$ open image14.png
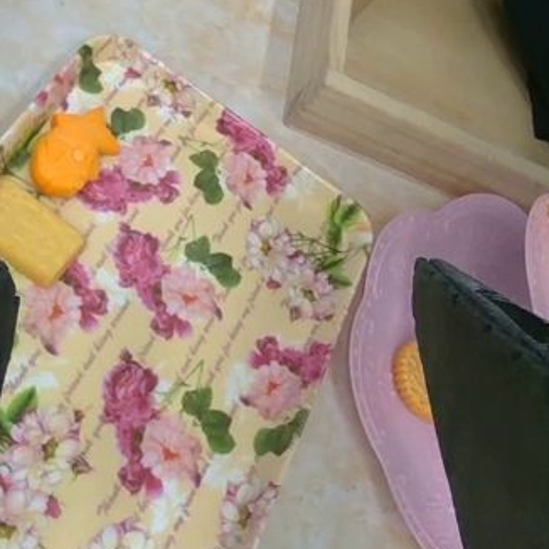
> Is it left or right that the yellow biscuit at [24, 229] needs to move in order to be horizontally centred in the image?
right
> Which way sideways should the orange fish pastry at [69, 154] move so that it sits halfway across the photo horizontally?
right
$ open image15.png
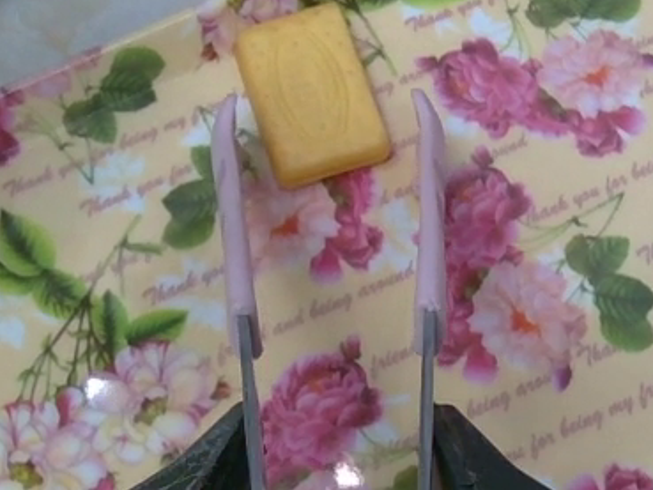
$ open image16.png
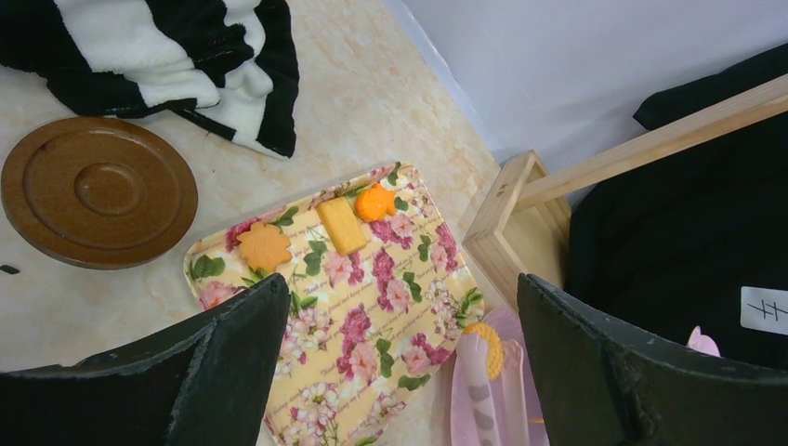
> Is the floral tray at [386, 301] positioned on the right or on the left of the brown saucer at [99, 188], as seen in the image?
right
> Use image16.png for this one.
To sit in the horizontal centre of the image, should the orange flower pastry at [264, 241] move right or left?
right
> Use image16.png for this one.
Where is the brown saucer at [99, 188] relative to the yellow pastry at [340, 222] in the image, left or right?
left
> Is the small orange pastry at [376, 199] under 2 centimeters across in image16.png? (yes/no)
no
